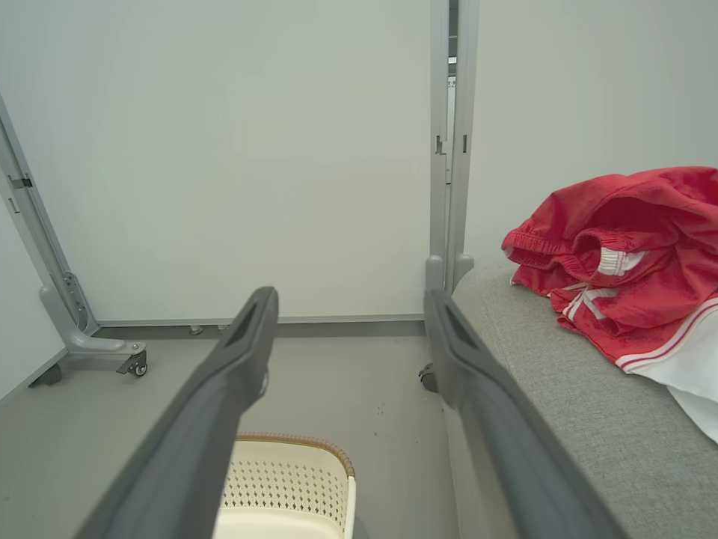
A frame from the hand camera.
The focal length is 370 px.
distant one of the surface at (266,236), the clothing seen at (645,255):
The surface at (266,236)
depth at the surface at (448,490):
59 centimetres
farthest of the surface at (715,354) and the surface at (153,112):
The surface at (153,112)
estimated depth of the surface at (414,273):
88 centimetres
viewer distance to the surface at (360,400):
78 centimetres
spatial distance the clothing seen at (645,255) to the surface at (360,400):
59 centimetres
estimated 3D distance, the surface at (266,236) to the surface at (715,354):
78 centimetres
